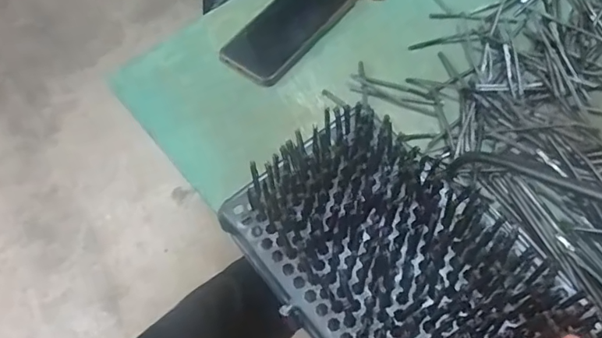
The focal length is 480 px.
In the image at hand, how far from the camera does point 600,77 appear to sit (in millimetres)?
469

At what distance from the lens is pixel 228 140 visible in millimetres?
486

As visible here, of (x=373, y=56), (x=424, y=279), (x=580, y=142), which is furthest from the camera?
(x=373, y=56)

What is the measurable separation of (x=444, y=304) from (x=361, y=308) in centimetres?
5.2

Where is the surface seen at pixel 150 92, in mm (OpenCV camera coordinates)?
(-158, -81, 511)

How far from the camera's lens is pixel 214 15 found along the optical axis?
1.840 ft

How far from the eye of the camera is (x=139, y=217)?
1.14m

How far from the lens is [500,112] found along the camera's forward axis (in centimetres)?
45.9

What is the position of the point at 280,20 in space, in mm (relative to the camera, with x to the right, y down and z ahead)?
(-23, -168, 539)

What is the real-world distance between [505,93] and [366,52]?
149mm

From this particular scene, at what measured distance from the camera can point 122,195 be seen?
1185mm

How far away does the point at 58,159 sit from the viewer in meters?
1.25

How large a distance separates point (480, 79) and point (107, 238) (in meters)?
0.93

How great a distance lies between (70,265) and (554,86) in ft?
3.45

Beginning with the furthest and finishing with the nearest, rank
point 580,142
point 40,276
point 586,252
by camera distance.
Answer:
point 40,276 > point 580,142 > point 586,252

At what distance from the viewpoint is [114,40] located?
4.416 feet

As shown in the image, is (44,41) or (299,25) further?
(44,41)

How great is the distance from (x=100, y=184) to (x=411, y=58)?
0.94m

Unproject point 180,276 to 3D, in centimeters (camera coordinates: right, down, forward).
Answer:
(-26.2, 23.6, 107.4)

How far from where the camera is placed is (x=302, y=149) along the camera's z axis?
339 mm

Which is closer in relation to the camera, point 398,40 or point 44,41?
point 398,40

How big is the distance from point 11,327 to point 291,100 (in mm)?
930

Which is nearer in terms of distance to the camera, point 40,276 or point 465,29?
point 465,29
